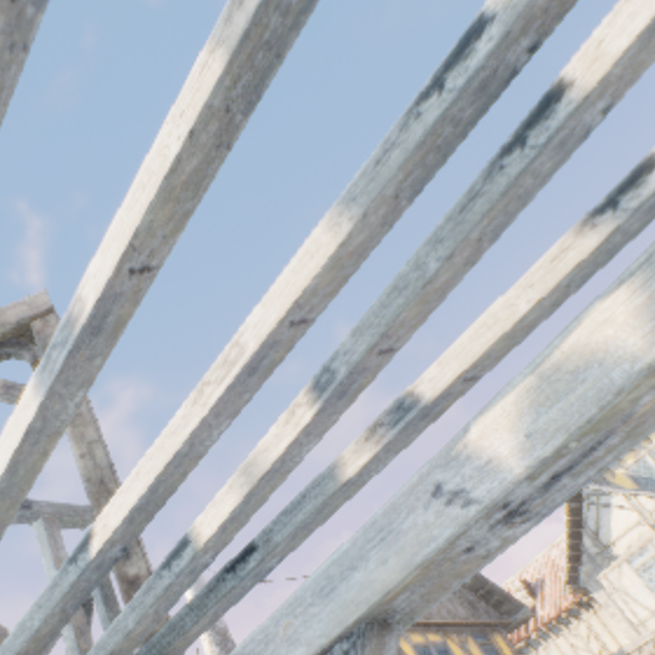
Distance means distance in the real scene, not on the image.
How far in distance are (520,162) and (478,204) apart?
8 cm

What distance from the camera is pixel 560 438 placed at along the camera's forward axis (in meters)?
1.71

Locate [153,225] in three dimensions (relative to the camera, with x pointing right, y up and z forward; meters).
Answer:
(-0.24, 0.13, 1.04)

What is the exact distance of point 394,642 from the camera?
79.3 inches

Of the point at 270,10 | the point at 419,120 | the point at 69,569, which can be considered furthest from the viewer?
the point at 69,569

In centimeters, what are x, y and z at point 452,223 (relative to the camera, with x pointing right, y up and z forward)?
(19, 15, 137)

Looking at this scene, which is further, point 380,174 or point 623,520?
point 623,520

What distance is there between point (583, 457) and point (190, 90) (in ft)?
4.03

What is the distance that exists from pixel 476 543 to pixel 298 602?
1.73 feet

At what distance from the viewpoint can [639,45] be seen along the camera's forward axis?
49.7 inches

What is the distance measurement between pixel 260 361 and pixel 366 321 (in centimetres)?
23

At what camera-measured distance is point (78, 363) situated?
43.9 inches

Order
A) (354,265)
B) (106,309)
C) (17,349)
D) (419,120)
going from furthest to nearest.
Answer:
(17,349) > (354,265) > (419,120) > (106,309)

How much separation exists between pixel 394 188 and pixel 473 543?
1024mm

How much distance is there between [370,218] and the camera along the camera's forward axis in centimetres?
122

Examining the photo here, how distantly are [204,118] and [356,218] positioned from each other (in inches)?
12.4

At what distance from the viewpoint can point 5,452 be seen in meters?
1.18

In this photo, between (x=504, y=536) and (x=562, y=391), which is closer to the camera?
(x=562, y=391)

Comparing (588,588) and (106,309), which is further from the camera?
(588,588)

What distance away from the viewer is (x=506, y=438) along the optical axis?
1792mm

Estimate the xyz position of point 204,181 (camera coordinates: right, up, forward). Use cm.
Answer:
(-17, 18, 104)

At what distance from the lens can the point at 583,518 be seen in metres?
28.0

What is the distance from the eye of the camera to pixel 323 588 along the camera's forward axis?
2.01m
